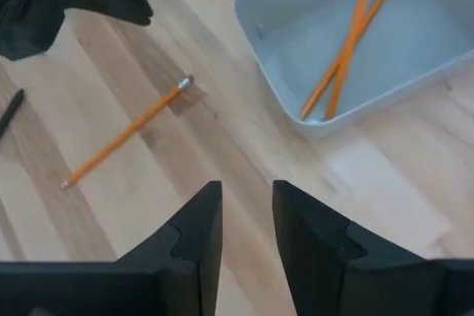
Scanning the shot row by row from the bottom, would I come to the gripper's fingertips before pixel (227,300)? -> No.
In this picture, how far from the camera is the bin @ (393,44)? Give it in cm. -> 31.6 cm.
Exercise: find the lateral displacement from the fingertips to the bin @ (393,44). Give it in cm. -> Close to 15.9 cm to the right.
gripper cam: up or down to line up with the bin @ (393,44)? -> The answer is up.
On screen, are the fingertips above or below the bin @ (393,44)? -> The fingertips appear below the bin @ (393,44) in the photo.
